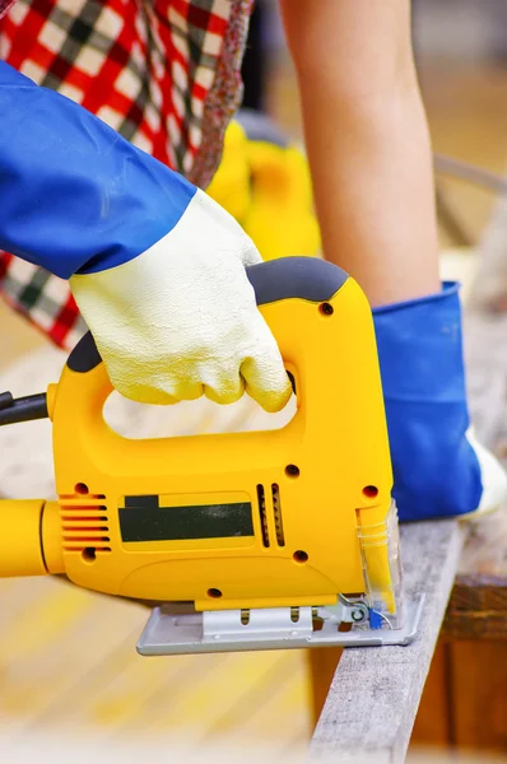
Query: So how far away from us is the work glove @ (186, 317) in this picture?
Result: ~99.4 cm
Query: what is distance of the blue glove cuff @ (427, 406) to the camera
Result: ~119.8 cm
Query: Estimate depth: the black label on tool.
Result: ~106.4 cm
